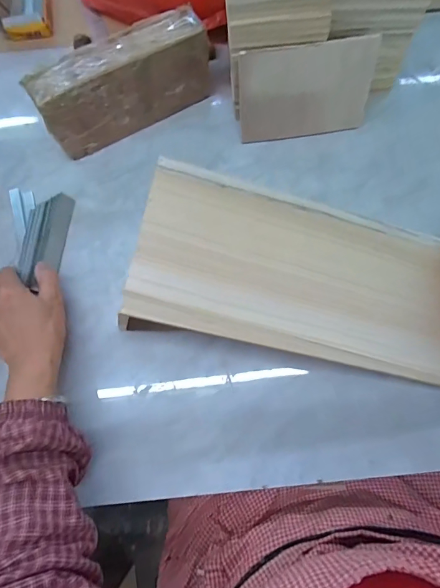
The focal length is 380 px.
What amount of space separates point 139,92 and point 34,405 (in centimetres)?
36.1

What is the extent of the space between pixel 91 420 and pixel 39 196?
28.6cm

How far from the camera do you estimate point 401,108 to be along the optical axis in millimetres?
490

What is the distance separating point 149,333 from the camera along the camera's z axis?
42.6 centimetres

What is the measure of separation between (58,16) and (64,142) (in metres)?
0.25

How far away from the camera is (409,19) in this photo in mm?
395

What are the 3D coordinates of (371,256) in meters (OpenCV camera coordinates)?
(0.153, -0.038, 0.381)

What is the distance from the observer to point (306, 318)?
1.172 ft

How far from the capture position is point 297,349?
0.35m

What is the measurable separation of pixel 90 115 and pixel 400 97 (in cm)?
39.6

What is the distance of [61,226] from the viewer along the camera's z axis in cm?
45.7

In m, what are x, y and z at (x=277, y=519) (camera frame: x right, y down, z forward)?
(0.060, 0.235, 0.393)

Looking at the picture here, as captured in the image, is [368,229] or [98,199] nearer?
[368,229]

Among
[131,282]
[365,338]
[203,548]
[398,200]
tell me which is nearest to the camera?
[131,282]

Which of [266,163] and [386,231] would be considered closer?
[386,231]

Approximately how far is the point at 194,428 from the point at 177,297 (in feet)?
0.48

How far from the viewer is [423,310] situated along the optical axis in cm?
38.3

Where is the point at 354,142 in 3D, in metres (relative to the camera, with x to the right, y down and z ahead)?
(0.172, -0.194, 0.483)

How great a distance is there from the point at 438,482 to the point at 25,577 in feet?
1.36

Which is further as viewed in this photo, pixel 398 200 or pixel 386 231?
pixel 398 200

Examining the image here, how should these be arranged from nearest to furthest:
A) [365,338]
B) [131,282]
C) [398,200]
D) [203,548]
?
[131,282], [365,338], [203,548], [398,200]

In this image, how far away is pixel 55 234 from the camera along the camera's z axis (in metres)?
0.45

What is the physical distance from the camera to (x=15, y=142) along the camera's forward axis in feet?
1.63
